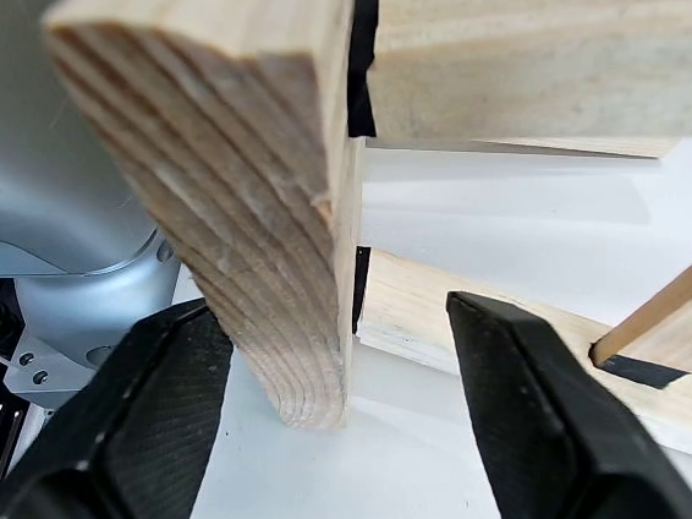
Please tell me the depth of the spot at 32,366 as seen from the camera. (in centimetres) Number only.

21.7

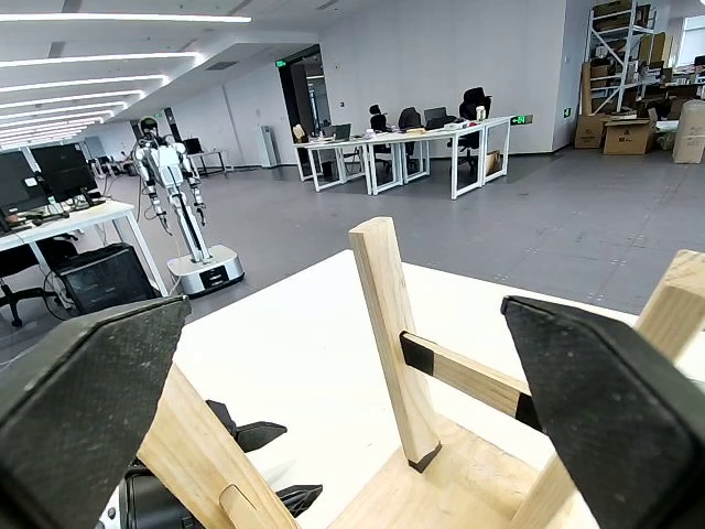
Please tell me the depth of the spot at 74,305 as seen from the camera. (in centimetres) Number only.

227.3

